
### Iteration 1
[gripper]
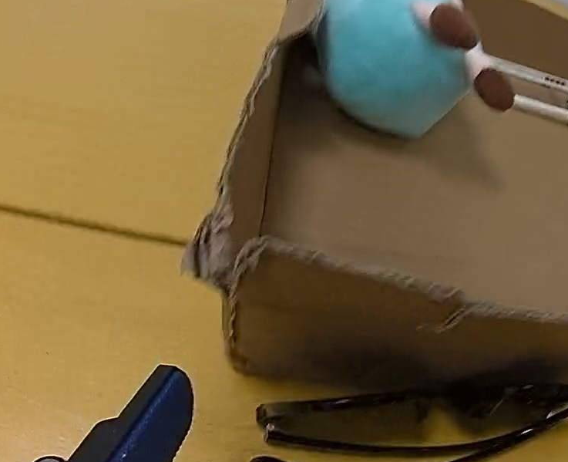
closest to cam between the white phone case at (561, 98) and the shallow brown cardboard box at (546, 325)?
the shallow brown cardboard box

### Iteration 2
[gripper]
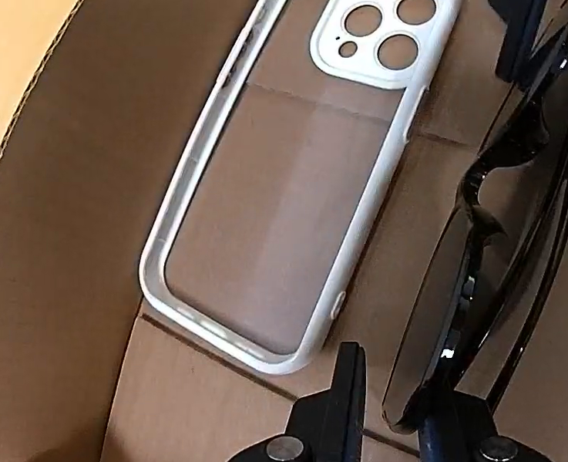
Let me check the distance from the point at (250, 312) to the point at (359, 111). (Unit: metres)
0.071 m
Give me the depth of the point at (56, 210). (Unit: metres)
0.127 m
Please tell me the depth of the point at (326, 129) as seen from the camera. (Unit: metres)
0.148 m
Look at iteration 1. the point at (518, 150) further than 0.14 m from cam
yes
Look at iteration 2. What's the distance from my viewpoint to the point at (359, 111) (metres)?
0.145 m
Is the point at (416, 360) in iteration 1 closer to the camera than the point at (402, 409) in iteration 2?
no
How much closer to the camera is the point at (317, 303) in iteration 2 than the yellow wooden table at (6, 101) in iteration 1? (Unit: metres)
0.151 m
